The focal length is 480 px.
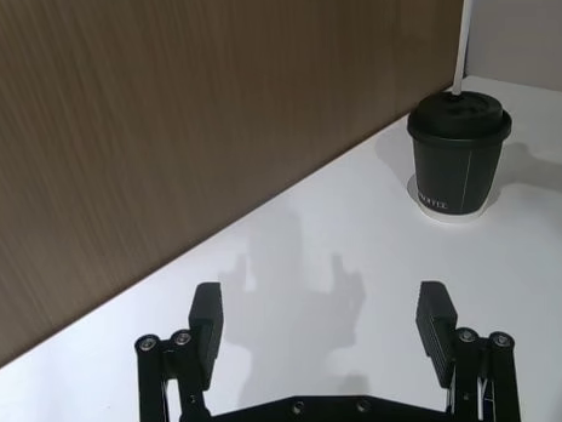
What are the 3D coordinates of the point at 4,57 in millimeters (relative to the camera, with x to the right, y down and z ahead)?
(-175, -97, 304)

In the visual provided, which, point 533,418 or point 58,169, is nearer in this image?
point 533,418

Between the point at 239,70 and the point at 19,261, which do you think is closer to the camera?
the point at 19,261

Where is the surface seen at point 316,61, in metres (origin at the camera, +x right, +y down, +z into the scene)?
(0.038, -0.158, 0.499)

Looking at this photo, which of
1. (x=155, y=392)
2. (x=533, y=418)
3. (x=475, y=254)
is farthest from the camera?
(x=475, y=254)

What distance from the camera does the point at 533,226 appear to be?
1.391 ft

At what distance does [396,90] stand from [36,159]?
0.45m

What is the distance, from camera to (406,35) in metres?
0.59

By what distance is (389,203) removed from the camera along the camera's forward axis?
48.3 cm

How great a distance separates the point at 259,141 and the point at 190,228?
0.365 feet

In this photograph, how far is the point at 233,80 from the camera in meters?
0.43

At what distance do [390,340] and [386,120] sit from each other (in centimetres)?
36.1

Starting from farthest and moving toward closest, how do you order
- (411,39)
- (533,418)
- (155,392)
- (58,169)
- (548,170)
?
1. (411,39)
2. (548,170)
3. (58,169)
4. (533,418)
5. (155,392)

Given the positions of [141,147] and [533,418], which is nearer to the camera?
[533,418]

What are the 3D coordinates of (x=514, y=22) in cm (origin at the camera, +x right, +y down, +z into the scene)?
(32.8, -26.5, 64.5)

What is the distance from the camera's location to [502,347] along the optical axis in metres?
0.15

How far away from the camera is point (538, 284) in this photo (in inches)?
14.47

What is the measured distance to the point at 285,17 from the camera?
0.45 metres

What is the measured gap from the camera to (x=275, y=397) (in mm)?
323

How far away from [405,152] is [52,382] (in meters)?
0.42

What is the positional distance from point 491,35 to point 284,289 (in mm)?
523

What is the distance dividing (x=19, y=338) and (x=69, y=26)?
242 mm

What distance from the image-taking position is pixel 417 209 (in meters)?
0.47
